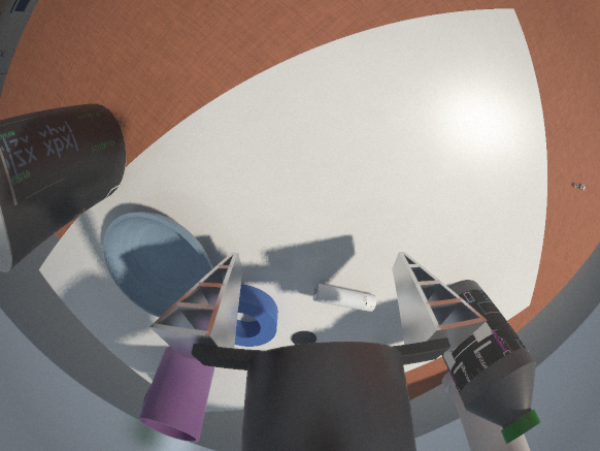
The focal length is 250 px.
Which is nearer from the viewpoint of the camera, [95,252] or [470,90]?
[470,90]

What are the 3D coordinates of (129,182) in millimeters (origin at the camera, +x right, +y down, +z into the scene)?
(-126, -32, 149)

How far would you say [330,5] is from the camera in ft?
0.337

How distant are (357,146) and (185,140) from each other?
10.8 centimetres

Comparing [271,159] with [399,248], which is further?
[399,248]

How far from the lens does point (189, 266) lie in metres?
0.176

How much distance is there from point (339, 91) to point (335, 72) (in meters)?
0.012

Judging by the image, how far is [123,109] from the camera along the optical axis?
0.126 m

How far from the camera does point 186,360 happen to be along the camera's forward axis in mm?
217

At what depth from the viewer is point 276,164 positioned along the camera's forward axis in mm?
147

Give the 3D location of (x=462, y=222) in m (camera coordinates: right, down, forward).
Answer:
(0.128, -0.003, 0.165)

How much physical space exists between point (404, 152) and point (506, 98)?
4.01 inches

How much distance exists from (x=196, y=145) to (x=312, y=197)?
8.2 cm

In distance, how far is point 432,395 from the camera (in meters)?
1.807

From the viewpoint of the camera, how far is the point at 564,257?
0.189 m

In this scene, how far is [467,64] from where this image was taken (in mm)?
113
